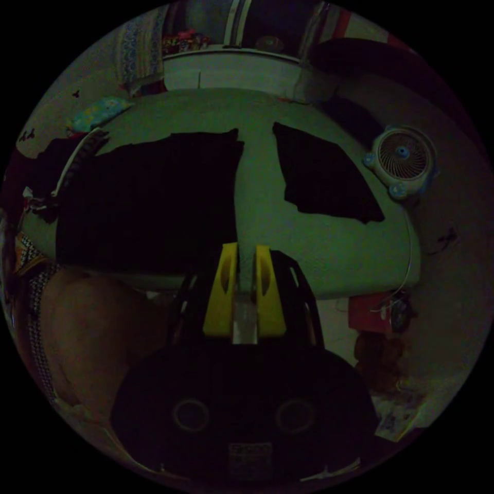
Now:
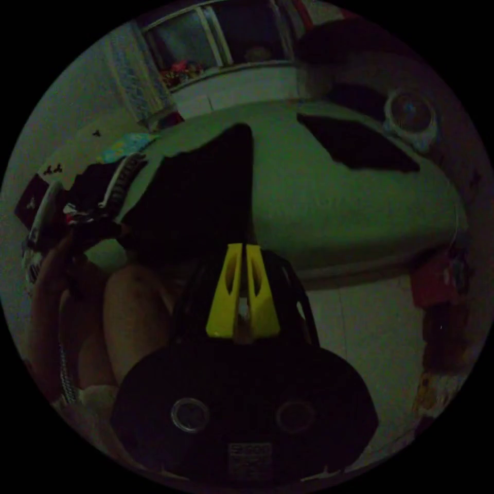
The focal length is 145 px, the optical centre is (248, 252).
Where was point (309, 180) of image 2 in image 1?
[247, 220]
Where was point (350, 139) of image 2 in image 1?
[318, 169]
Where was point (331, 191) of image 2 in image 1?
[267, 237]
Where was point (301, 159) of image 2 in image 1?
[250, 187]
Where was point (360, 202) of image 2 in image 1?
[295, 254]
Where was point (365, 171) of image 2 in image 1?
[317, 215]
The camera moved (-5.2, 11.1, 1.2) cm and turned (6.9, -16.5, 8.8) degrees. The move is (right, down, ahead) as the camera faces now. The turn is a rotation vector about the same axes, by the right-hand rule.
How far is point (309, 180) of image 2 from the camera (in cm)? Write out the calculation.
Same point in image 1: (247, 220)
Lens distortion: too large to triangulate
Estimated depth ~ 26.0 cm
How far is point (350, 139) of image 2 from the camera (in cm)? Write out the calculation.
Same point in image 1: (318, 169)
Lens distortion: too large to triangulate
Estimated depth ~ 29.0 cm
